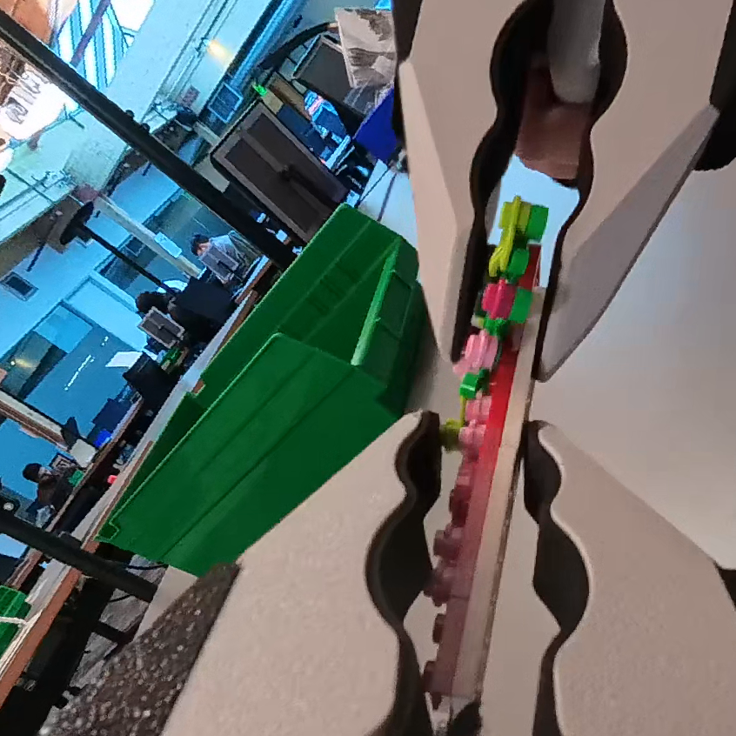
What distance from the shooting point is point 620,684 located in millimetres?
69

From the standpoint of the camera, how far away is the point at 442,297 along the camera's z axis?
15.2 cm

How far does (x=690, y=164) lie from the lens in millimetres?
150

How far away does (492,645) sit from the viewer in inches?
9.62

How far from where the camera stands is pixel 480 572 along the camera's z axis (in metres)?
0.113

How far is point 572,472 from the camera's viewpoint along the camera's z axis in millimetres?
109
